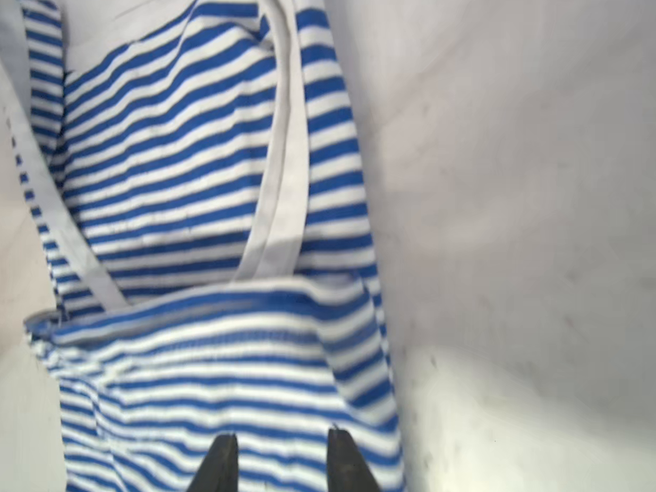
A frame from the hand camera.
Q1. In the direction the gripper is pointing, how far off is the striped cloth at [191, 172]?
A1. 0.098m

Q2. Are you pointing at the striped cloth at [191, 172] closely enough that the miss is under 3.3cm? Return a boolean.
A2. false

